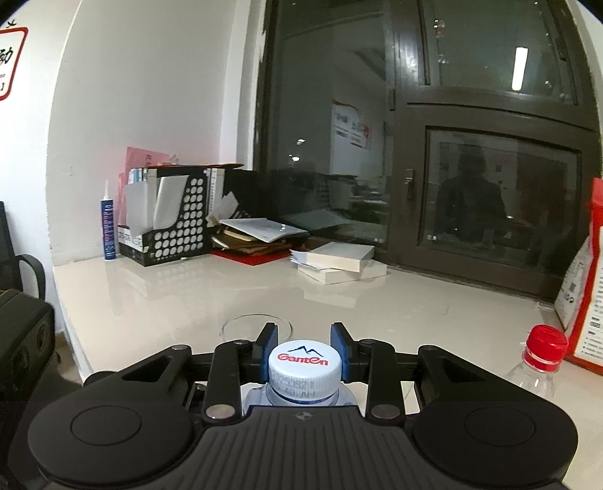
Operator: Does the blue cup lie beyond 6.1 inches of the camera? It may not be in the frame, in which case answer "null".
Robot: null
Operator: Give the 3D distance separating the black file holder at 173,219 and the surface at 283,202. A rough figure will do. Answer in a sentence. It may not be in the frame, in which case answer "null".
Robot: Measured point to point, the black file holder at 173,219 and the surface at 283,202 are 20 inches apart.
